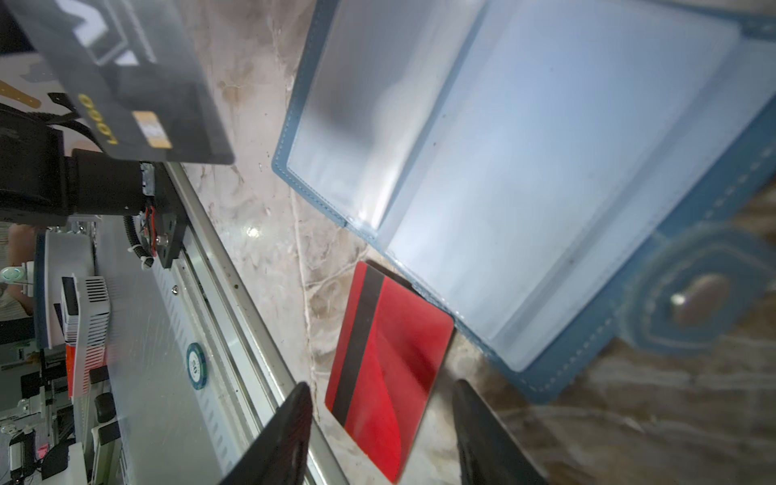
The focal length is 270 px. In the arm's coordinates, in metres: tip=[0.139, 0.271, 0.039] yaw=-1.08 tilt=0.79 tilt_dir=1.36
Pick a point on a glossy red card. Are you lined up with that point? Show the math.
Glossy red card: at (390, 357)
Spot straight below the gripper: (421, 369)
Error right in the picture ≈ -0.016 m
Error up in the picture ≈ 0.002 m
Picture right, in the arm's axes = (cos(yaw), sin(yaw)) = (cos(-1.08), sin(-1.08)) = (0.471, -0.882)
Picture up, in the arm's axes = (-sin(yaw), cos(yaw)) = (0.882, 0.471)
Move = error right × picture right + error up × picture up = -0.016 × (0.471, -0.882) + 0.002 × (0.882, 0.471) = (-0.006, 0.015) m
New position = tip + move = (0.139, 0.271) + (-0.006, 0.015) = (0.133, 0.286) m
Length of the move = √((-0.006)² + 0.015²) = 0.016 m
Lined up (within 0.02 m)? 0.016 < 0.02, so yes
